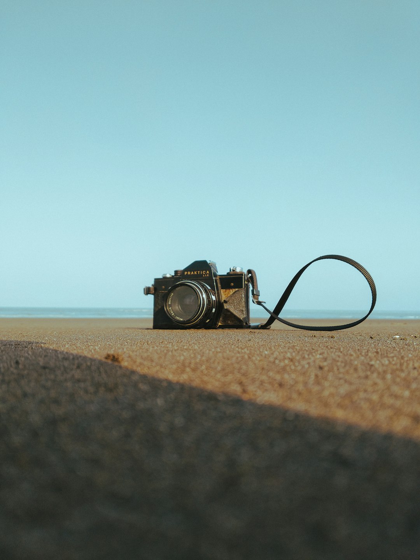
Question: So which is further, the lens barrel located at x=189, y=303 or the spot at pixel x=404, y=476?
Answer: the lens barrel located at x=189, y=303

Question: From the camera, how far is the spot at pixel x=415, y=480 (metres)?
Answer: 0.333 metres

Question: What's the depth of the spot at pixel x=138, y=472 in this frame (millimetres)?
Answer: 338 millimetres

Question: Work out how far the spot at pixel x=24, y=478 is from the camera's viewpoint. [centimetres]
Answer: 33.6 centimetres

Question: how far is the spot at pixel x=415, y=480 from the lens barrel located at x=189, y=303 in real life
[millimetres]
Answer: 527 millimetres

